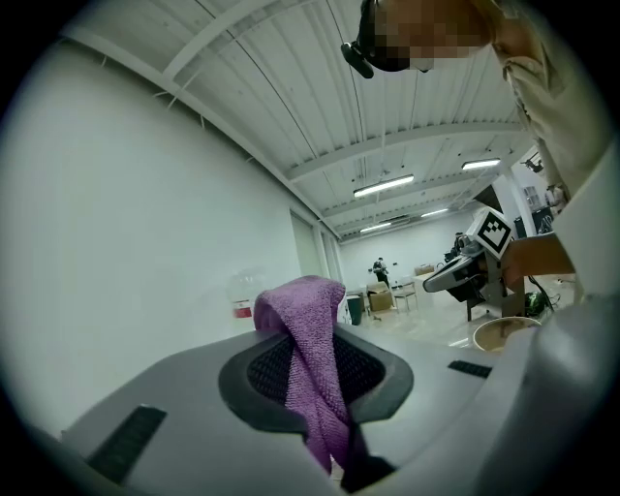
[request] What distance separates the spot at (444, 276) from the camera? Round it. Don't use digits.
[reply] Twenty-two centimetres
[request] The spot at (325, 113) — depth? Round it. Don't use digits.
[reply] One hundred thirty-seven centimetres
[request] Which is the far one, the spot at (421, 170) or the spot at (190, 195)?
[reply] The spot at (421, 170)
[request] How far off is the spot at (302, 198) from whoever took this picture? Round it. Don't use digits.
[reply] Two hundred eighty-one centimetres
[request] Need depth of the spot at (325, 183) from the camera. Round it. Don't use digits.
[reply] Two hundred seventy-nine centimetres
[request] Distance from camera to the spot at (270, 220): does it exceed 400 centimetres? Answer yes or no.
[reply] No
